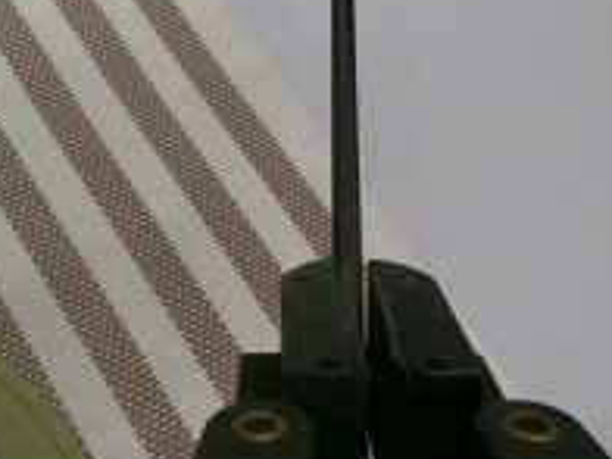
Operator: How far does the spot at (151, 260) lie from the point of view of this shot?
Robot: 18.2 cm
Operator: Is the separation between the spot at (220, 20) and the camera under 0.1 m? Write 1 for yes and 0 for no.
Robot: 0
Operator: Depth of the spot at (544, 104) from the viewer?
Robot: 24.1 cm
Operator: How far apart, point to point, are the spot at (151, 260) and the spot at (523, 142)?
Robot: 13.0 cm
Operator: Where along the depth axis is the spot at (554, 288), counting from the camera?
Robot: 20.8 cm
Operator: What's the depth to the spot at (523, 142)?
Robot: 23.1 cm
